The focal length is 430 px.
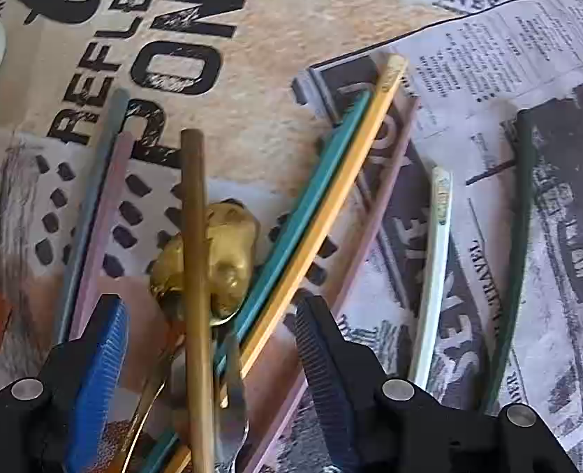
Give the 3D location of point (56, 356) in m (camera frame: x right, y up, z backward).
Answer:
(-0.051, -0.028, -0.083)

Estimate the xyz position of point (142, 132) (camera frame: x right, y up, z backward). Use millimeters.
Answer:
(-60, 42, -164)

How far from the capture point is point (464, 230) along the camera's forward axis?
15.4cm

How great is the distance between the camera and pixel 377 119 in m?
0.157

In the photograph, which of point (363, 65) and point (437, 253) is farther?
point (363, 65)

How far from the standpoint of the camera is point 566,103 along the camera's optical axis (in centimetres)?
16.3

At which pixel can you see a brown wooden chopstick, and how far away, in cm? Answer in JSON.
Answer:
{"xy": [196, 243], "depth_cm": 12.7}

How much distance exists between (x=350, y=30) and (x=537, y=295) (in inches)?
5.29

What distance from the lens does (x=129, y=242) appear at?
0.154 metres

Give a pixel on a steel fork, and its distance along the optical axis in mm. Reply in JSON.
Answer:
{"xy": [234, 425], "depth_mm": 129}

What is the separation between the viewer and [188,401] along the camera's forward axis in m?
0.124

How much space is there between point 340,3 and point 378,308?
13.3 centimetres

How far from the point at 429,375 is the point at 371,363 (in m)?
0.063

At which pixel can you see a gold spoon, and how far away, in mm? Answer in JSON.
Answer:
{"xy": [227, 257], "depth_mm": 141}

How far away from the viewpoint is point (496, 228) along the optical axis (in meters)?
0.153

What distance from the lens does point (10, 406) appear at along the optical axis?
64 millimetres

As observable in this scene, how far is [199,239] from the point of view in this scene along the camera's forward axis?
127 mm

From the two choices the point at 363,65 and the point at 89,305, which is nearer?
the point at 89,305

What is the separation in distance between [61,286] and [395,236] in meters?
0.128
